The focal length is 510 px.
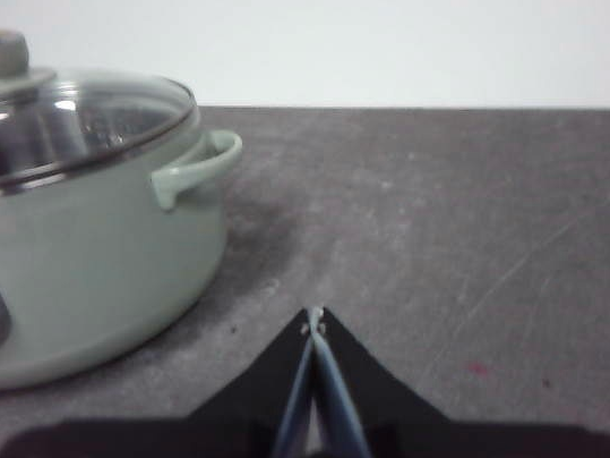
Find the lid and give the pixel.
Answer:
(69,123)

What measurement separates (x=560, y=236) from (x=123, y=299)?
0.340 metres

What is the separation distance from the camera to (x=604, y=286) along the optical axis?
360 millimetres

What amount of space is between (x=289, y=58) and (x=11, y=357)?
616 mm

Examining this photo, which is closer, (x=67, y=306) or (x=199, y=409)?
(x=199, y=409)

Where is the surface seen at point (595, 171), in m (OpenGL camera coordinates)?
(0.299, 0.059, -0.521)

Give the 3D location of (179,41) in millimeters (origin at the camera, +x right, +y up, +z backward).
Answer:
(-198, 296, -810)

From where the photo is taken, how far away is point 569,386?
28.7 centimetres

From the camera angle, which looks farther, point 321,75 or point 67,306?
point 321,75

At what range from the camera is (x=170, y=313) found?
0.327m

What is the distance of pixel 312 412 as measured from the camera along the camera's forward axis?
125 millimetres

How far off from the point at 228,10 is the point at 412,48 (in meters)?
0.281

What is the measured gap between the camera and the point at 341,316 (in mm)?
354

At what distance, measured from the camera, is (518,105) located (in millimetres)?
725

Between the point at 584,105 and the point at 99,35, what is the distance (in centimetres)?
74.8

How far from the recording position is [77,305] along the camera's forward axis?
0.281 metres

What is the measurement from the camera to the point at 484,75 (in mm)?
717

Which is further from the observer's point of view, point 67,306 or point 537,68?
point 537,68
